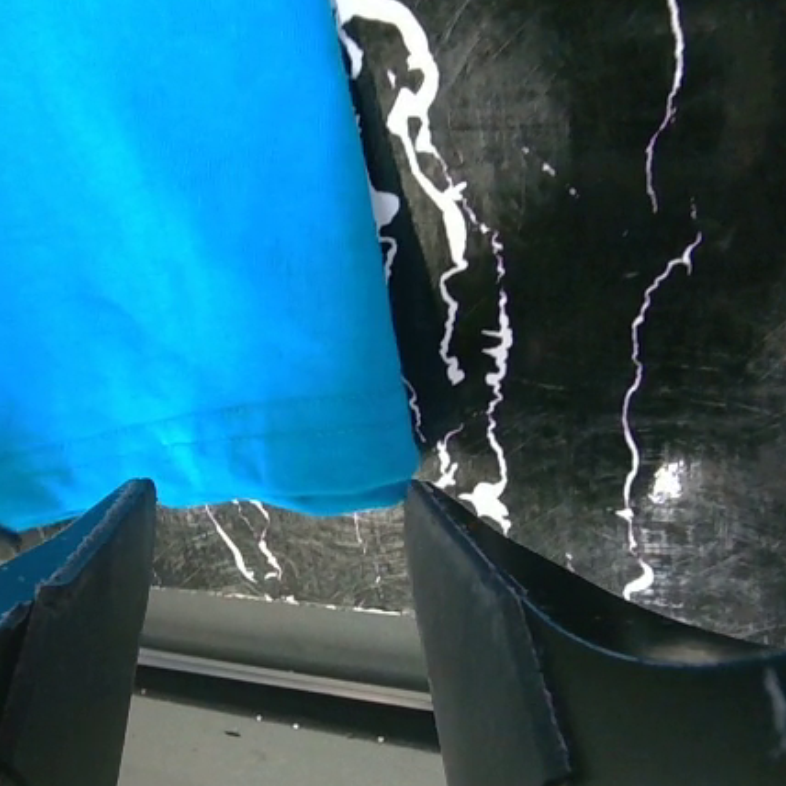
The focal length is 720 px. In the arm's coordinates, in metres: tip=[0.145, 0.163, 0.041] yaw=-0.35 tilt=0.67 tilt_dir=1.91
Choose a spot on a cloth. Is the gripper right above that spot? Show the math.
Cloth: at (118, 259)
Spot straight below the gripper: (300, 478)
Offset right in the image: about -0.049 m
Offset up in the image: about 0.043 m
Image right, in the arm's axes = (cos(yaw), sin(yaw)) = (cos(-0.35), sin(-0.35)) = (0.939, -0.343)
Image up, in the arm's axes = (-sin(yaw), cos(yaw)) = (0.343, 0.939)
Move = offset right * image right + offset up * image up = -0.049 * (0.939, -0.343) + 0.043 * (0.343, 0.939) = (-0.031, 0.057) m
Goal = tip + move = (0.145, 0.163) + (-0.031, 0.057) = (0.114, 0.220) m
Distance to move = sqrt((-0.031)^2 + 0.057^2) = 0.065 m
Lined up (within 0.02 m)? 0.065 >= 0.02, so no
